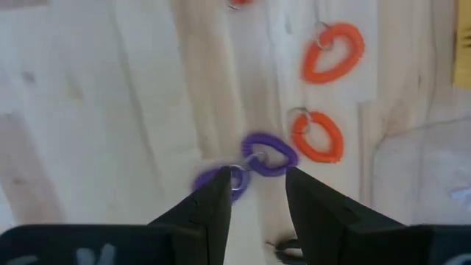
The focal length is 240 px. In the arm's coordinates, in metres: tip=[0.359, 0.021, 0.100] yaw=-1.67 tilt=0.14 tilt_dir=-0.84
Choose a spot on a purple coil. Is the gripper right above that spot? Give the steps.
Purple coil: pixel (260, 138)
Going straight down, the gripper lands at: (236, 124)
Error right in the image ≈ 0.021 m
Error up in the image ≈ -0.013 m
Image right, in the arm's axes = (cos(yaw), sin(yaw)) = (cos(-1.67), sin(-1.67)) = (-0.099, -0.995)
Image up, in the arm's axes = (-sin(yaw), cos(yaw)) = (0.995, -0.099)
Move = error right · image right + error up · image up = 0.021 · (-0.099, -0.995) + (-0.013) · (0.995, -0.099) = (-0.015, -0.020) m
New position = tip + move = (0.359, 0.021) + (-0.015, -0.020) = (0.344, 0.001) m
Distance to move = √((-0.015)² + (-0.020)²) = 0.025 m
Lined up (within 0.02 m)? 0.025 ≥ 0.02, so no
